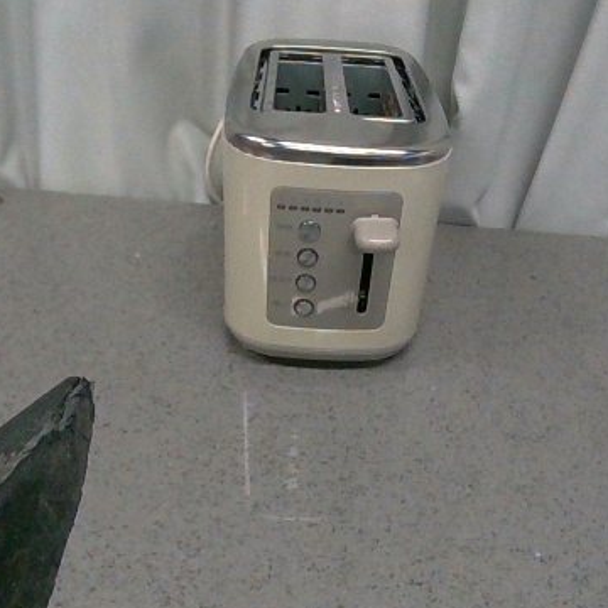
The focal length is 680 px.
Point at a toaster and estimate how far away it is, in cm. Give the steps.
Location: (335, 149)
Edge pixels: (224, 193), (438, 208)
Apparent size = √((438 − 224)² + (208 − 193)²) = 215 px
Real size ≈ 14.1 cm
Depth = focal length × real size ÷ apparent size = 680 × 14.1 ÷ 215 = 44.6 cm
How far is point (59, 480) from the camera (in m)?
0.087
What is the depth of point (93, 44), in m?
0.655
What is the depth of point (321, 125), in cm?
43.0
